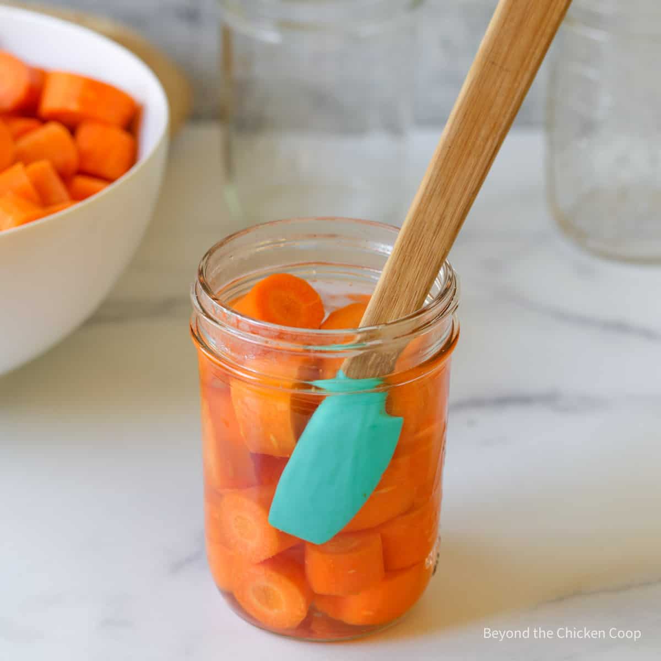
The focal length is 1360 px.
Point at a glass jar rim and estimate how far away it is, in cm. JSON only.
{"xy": [318, 335], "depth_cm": 39.9}
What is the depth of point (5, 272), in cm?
49.1
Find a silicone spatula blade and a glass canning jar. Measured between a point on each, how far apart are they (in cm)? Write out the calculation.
Silicone spatula blade: pixel (336, 460), depth ≈ 40.7 cm
Glass canning jar: pixel (280, 412), depth ≈ 41.1 cm
Offset across the image ≈ 2.2 cm
Depth offset = 41.1 - 40.7 = 0.4 cm
Total distance = √(offset across the image² + depth offset²) = √(2.2² + 0.4²) = 2.2 cm
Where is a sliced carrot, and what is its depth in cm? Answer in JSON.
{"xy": [379, 597], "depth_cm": 43.4}
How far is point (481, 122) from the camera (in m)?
0.379
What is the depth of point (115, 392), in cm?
57.2
